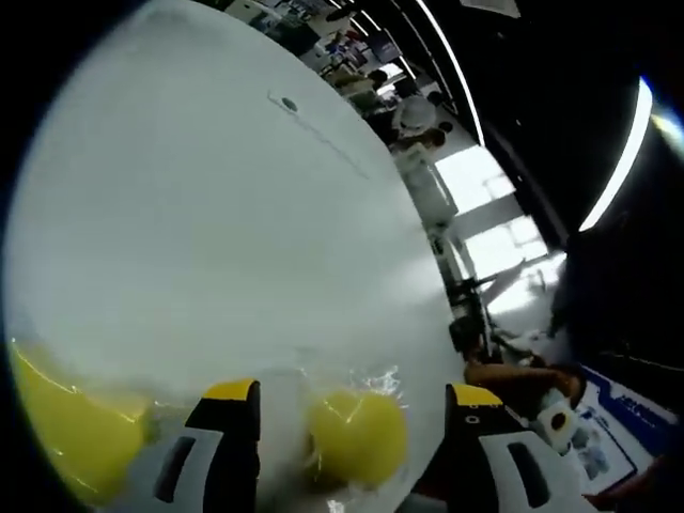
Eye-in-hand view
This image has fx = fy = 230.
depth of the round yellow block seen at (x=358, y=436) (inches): 4.6
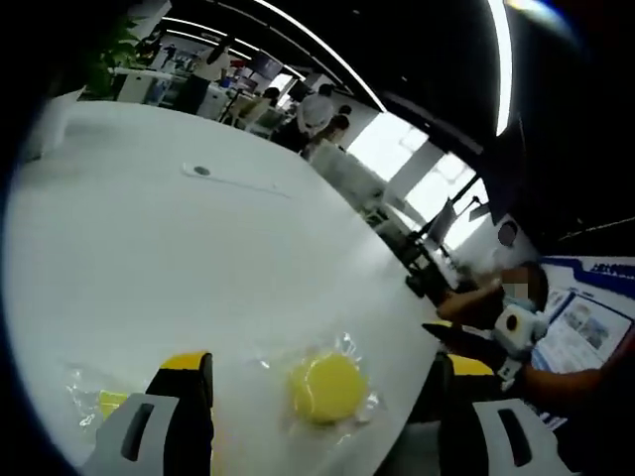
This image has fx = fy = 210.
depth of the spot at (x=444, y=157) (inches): 135.4
